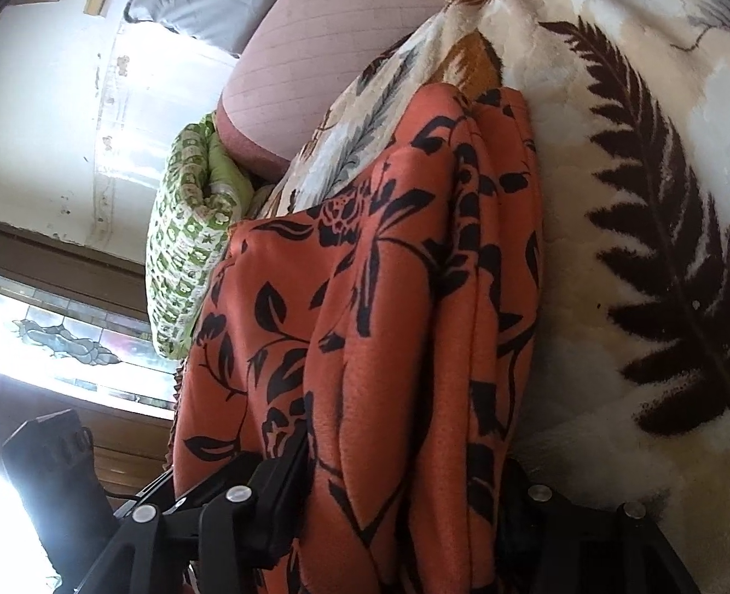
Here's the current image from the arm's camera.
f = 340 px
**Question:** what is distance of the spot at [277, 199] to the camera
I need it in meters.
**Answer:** Around 0.510 meters.

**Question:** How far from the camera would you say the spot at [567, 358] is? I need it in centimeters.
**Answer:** 9.4 centimeters.

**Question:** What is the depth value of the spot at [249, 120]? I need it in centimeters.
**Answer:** Depth: 52.8 centimeters.

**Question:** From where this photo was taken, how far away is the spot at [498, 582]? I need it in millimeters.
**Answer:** Estimated at 56 millimeters.

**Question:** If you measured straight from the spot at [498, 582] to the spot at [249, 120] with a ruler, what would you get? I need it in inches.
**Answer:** Straight line: 26.0 inches.

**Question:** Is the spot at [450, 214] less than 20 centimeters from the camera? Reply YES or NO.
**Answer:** YES

